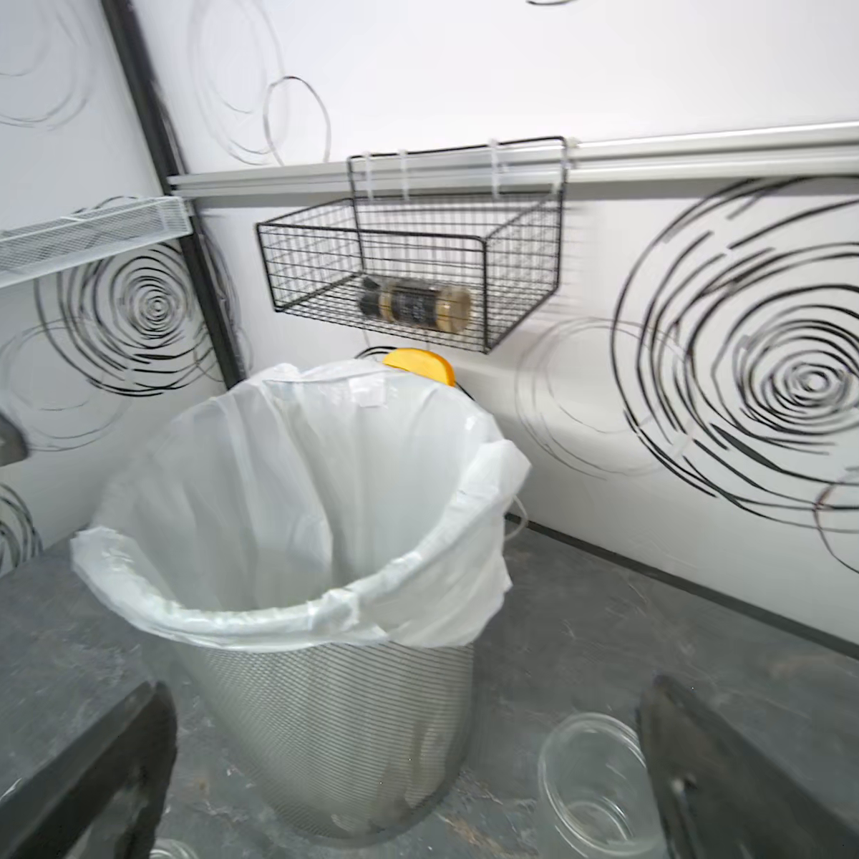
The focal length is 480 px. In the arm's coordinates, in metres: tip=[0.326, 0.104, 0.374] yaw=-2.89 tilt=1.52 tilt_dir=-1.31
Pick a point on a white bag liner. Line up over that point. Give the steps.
White bag liner: pixel (300, 476)
Spot straight below the gripper: below the image
Gap right in the image ≈ -0.119 m
Gap up in the image ≈ 0.305 m
Image right, in the arm's axes = (cos(yaw), sin(yaw)) = (cos(-2.89), sin(-2.89)) = (-0.969, -0.249)
Image up, in the arm's axes = (-sin(yaw), cos(yaw)) = (0.249, -0.969)
Move = gap right * image right + gap up * image up = -0.119 * (-0.969, -0.249) + 0.305 * (0.249, -0.969) = (0.191, -0.266) m
Target = tip + move = (0.326, 0.104) + (0.191, -0.266) = (0.517, -0.162) m
Length of the move = sqrt(0.191^2 + (-0.266)^2) = 0.327 m
Lined up before the move (within 0.02 m)? 0.327 >= 0.02, so no
